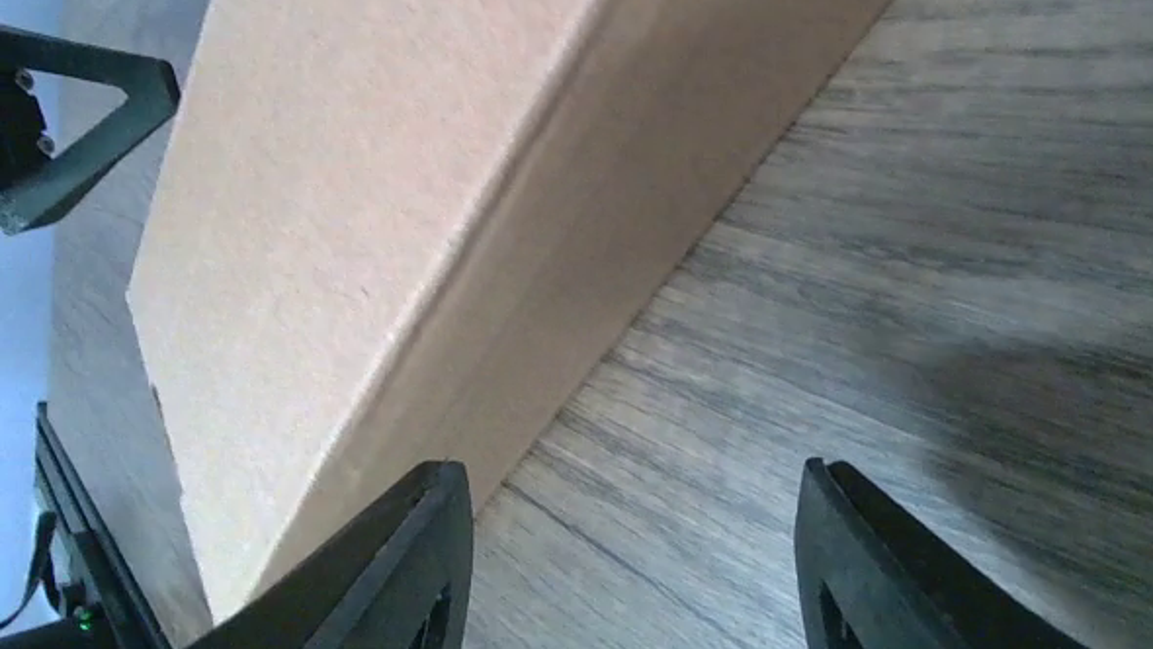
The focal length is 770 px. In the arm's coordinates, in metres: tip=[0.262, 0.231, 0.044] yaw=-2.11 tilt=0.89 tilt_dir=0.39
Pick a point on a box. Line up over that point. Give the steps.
Box: pixel (532, 0)
Going straight down, the gripper lands at: (788, 458)
Gap right in the picture ≈ 0.000 m
Gap up in the picture ≈ 0.061 m
Picture right, in the arm's axes = (cos(yaw), sin(yaw)) = (cos(-2.11), sin(-2.11)) = (-0.513, -0.858)
Picture up, in the arm's axes = (-sin(yaw), cos(yaw)) = (0.858, -0.513)
Move = gap right · picture right + gap up · picture up = 0.000 · (-0.513, -0.858) + 0.061 · (0.858, -0.513) = (0.052, -0.031) m
Goal = tip + move = (0.262, 0.231) + (0.052, -0.031) = (0.314, 0.200) m
Length of the move = √(0.052² + (-0.031)²) = 0.061 m
Lined up before moving (within 0.02 m)? 0.061 ≥ 0.02, so no
